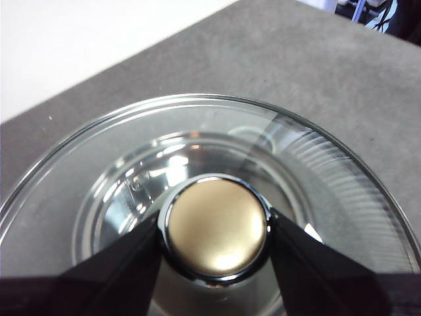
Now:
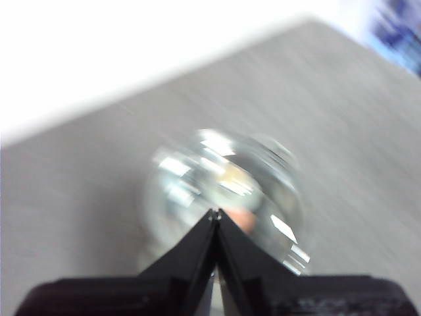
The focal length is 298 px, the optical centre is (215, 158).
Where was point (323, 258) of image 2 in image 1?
hidden
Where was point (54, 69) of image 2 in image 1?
out of view
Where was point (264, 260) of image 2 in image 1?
on the gripper
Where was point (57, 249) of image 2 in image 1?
out of view
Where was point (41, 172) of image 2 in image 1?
out of view
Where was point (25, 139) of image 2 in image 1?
out of view
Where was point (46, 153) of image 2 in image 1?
out of view
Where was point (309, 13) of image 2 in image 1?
out of view
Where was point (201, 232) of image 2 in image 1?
on the gripper
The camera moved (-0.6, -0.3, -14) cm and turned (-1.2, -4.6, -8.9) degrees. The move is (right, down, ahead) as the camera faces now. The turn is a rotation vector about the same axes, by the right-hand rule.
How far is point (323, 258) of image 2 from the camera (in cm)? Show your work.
In image 1: hidden, so can't triangulate
Estimated depth ~ 53.7 cm
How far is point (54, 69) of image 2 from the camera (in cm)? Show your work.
In image 1: out of view, so can't triangulate
Estimated depth ~ 65.9 cm
